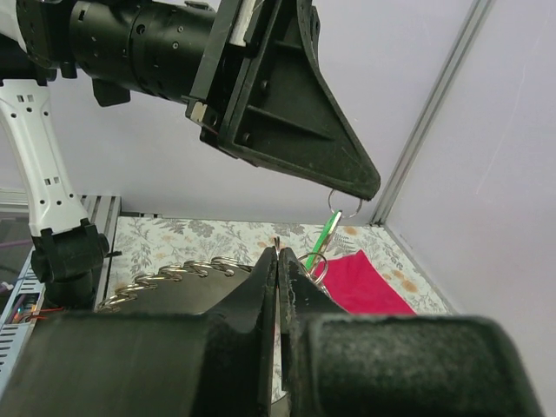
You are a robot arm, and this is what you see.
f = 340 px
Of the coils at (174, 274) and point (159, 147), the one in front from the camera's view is the coils at (174, 274).
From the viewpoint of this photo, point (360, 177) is 17.7 cm away.
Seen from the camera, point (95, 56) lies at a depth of 21.1 cm.
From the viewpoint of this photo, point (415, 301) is 75.6 cm away.
